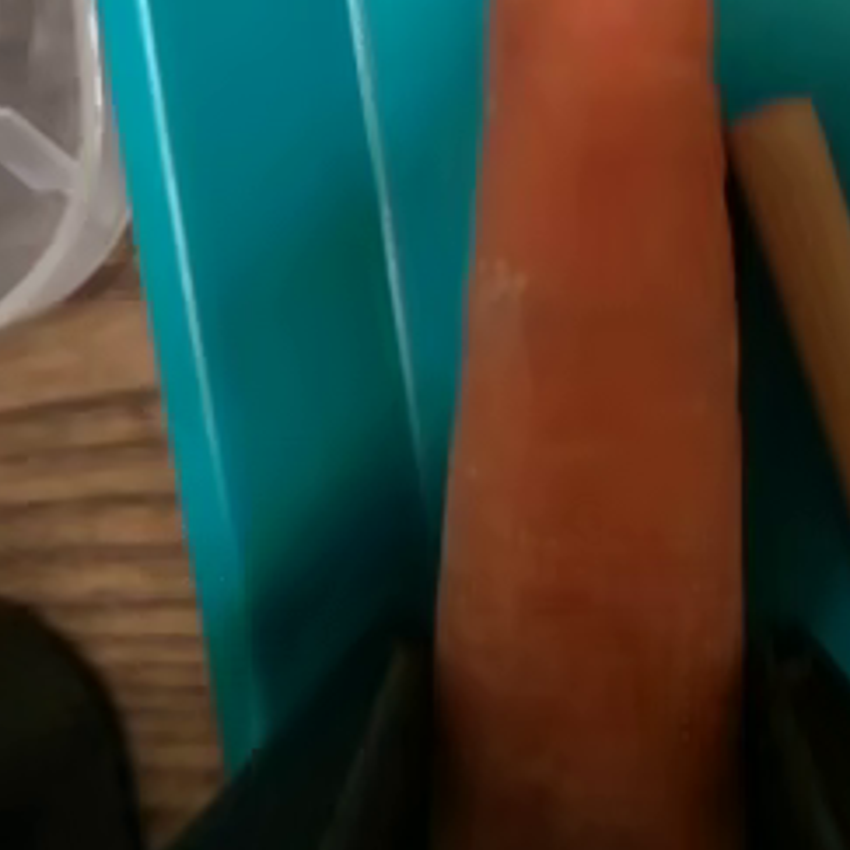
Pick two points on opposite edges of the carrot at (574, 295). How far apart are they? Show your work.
Actual size ≈ 1.9 cm
Opposite edges: (470, 295), (732, 295)
Apparent size = 732 - 470 = 262 px
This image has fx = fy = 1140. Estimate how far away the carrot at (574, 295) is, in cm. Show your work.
Depth = focal length × actual size / apparent size = 1140 × 1.9 / 262 = 8.3 cm
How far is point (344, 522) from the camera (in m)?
0.102
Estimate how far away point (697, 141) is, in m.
0.084
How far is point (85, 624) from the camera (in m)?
0.120
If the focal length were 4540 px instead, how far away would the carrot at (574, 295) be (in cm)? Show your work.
Depth = focal length × actual size / apparent size = 4540 × 1.9 / 262 = 32.9 cm
